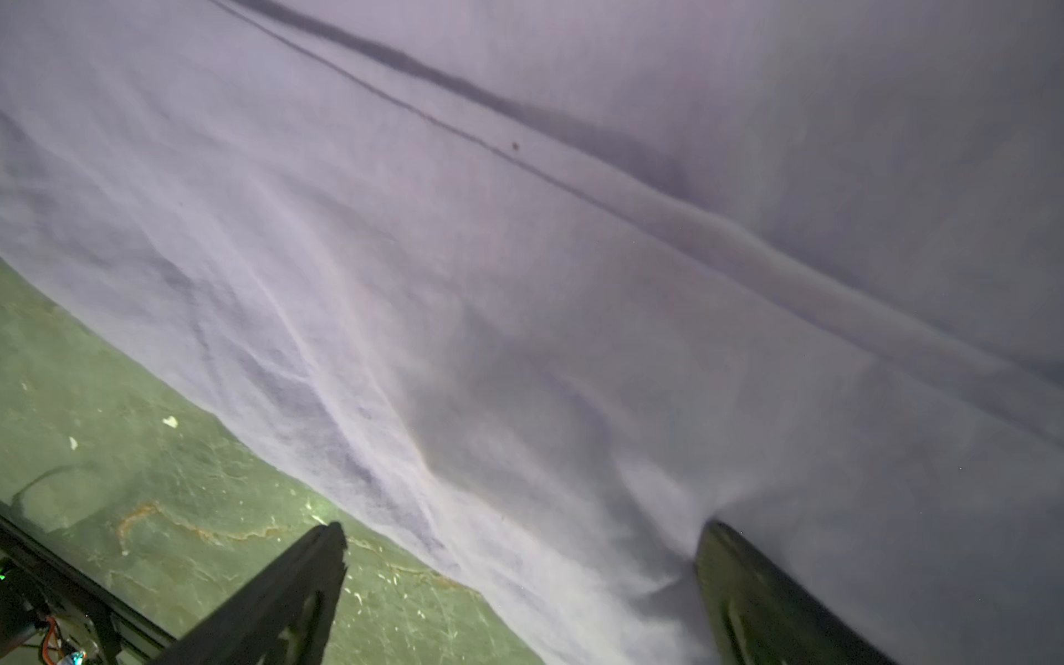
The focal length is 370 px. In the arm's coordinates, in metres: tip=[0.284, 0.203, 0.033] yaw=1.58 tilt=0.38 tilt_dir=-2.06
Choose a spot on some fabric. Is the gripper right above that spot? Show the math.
Fabric: pixel (589, 275)
Where the gripper would land: (547, 485)
Offset right in the image ≈ 0.010 m
Offset up in the image ≈ 0.062 m
Image right, in the arm's axes = (cos(yaw), sin(yaw)) = (cos(1.58), sin(1.58)) = (-0.009, 1.000)
Image up, in the arm's axes = (-sin(yaw), cos(yaw)) = (-1.000, -0.009)
Move = offset right · image right + offset up · image up = 0.010 · (-0.009, 1.000) + 0.062 · (-1.000, -0.009) = (-0.062, 0.009) m
Goal = tip + move = (0.284, 0.203) + (-0.062, 0.009) = (0.222, 0.212) m
Distance to move = √((-0.062)² + 0.009²) = 0.063 m
Lined up (within 0.02 m)? 0.063 ≥ 0.02, so no
